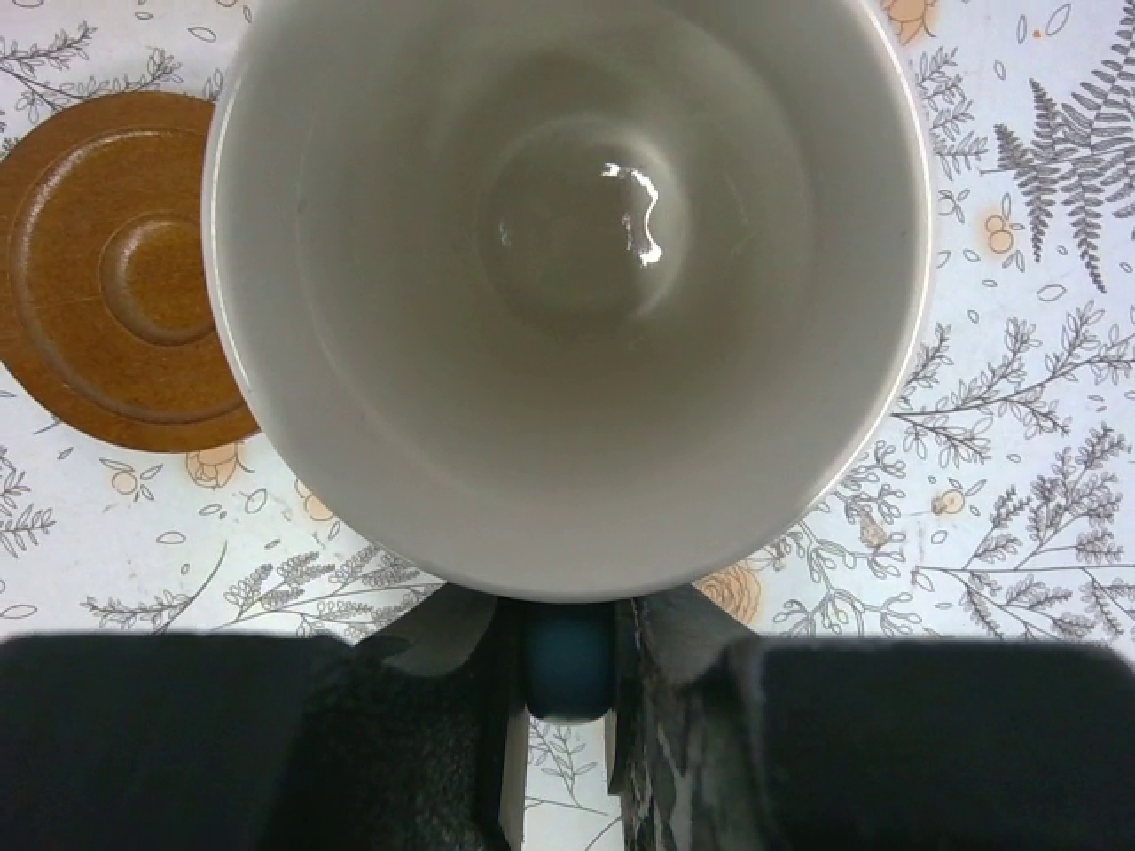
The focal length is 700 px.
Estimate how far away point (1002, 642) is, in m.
0.034
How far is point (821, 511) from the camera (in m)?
0.247
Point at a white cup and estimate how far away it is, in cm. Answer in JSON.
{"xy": [570, 270], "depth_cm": 14.9}
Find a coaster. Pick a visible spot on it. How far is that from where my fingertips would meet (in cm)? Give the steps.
Where the fingertips would meet: pixel (570, 520), depth ~ 14.9 cm
Coaster: pixel (109, 337), depth ~ 21.3 cm
Ahead = object depth - fingertip depth = 21.3 - 14.9 = 6.4 cm
Right of the fingertips ~ -14.4 cm
Down from the fingertips ~ -4.8 cm
Straight-line distance = sqrt(ahead**2 + right**2 + down**2) = sqrt(6.4**2 + (-14.4)**2 + (-4.8)**2) = 16.5 cm
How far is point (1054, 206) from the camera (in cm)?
24.2
